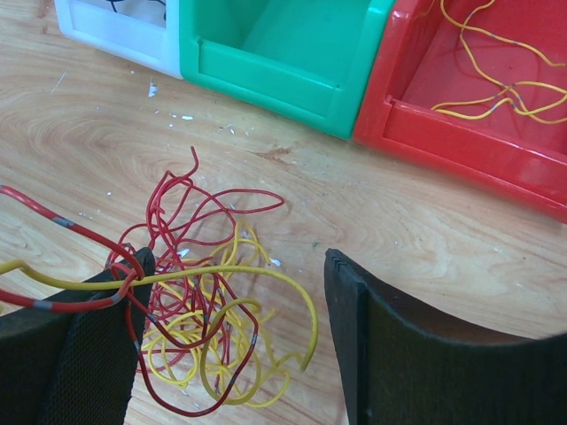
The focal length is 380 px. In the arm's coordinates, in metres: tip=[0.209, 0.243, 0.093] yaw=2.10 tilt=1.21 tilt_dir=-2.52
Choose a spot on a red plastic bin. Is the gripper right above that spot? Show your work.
Red plastic bin: at (557, 166)
Spot straight below the gripper: (280, 288)
Gap right in the picture ≈ 0.135 m
Gap up in the picture ≈ 0.043 m
Picture right, in the arm's axes = (cos(yaw), sin(yaw)) = (cos(2.10), sin(2.10)) = (-0.505, 0.863)
Picture up, in the arm's axes = (-sin(yaw), cos(yaw)) = (-0.863, -0.505)
Move = gap right * picture right + gap up * picture up = 0.135 * (-0.505, 0.863) + 0.043 * (-0.863, -0.505) = (-0.105, 0.095) m
New position = tip + move = (0.209, 0.243) + (-0.105, 0.095) = (0.104, 0.338) m
Length of the move = sqrt((-0.105)^2 + 0.095^2) = 0.142 m
Lined up (within 0.02 m)? 0.142 >= 0.02, so no
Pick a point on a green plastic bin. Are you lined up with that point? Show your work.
Green plastic bin: at (252, 57)
Spot straight below the gripper: (280, 288)
Gap right in the picture ≈ -0.005 m
Gap up in the picture ≈ 0.127 m
Picture right, in the arm's axes = (cos(yaw), sin(yaw)) = (cos(2.10), sin(2.10)) = (-0.505, 0.863)
Picture up, in the arm's axes = (-sin(yaw), cos(yaw)) = (-0.863, -0.505)
Move = gap right * picture right + gap up * picture up = -0.005 * (-0.505, 0.863) + 0.127 * (-0.863, -0.505) = (-0.107, -0.068) m
New position = tip + move = (0.209, 0.243) + (-0.107, -0.068) = (0.102, 0.175) m
Length of the move = sqrt((-0.107)^2 + (-0.068)^2) = 0.127 m
Lined up (within 0.02 m)? 0.127 >= 0.02, so no
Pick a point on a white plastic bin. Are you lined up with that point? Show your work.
White plastic bin: at (135, 34)
Spot straight below the gripper: (280, 288)
Gap right in the picture ≈ -0.087 m
Gap up in the picture ≈ 0.166 m
Picture right, in the arm's axes = (cos(yaw), sin(yaw)) = (cos(2.10), sin(2.10)) = (-0.505, 0.863)
Picture up, in the arm's axes = (-sin(yaw), cos(yaw)) = (-0.863, -0.505)
Move = gap right * picture right + gap up * picture up = -0.087 * (-0.505, 0.863) + 0.166 * (-0.863, -0.505) = (-0.099, -0.159) m
New position = tip + move = (0.209, 0.243) + (-0.099, -0.159) = (0.110, 0.084) m
Length of the move = sqrt((-0.099)^2 + (-0.159)^2) = 0.187 m
Lined up (within 0.02 m)? 0.187 >= 0.02, so no
